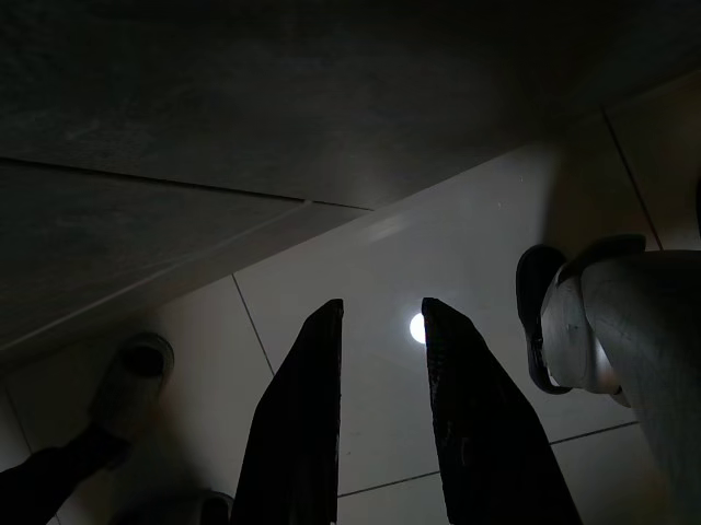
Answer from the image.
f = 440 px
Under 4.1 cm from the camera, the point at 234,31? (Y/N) N
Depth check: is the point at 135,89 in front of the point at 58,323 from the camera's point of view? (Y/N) Y
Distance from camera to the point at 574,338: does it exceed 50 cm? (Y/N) N
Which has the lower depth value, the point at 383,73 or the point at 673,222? The point at 383,73
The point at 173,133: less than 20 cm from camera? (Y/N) Y
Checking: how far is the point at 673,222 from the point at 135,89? 64.7 cm
